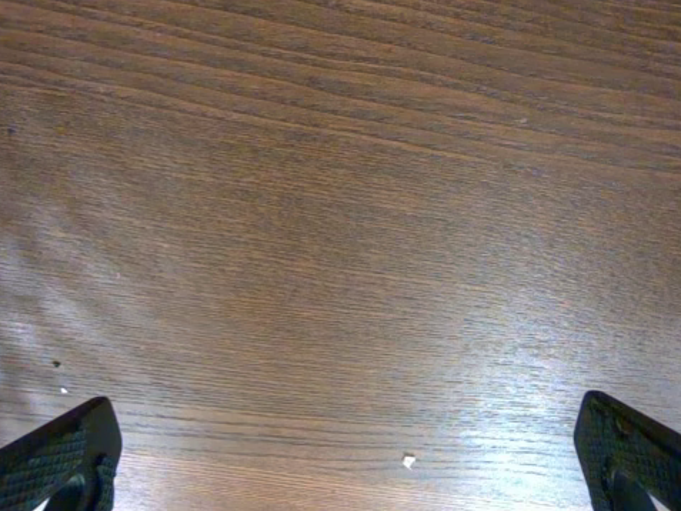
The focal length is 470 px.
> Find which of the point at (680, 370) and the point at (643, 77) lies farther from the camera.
The point at (680, 370)
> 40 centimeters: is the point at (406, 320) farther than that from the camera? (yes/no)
No
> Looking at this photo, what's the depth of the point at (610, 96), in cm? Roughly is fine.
16 centimeters
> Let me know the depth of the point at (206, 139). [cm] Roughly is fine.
17 centimeters
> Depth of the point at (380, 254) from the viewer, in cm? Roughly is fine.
19 centimeters
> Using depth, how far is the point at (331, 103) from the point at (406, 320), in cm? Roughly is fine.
10 centimeters
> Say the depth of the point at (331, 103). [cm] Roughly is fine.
16 centimeters
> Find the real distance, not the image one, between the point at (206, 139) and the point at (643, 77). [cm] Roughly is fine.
16 centimeters
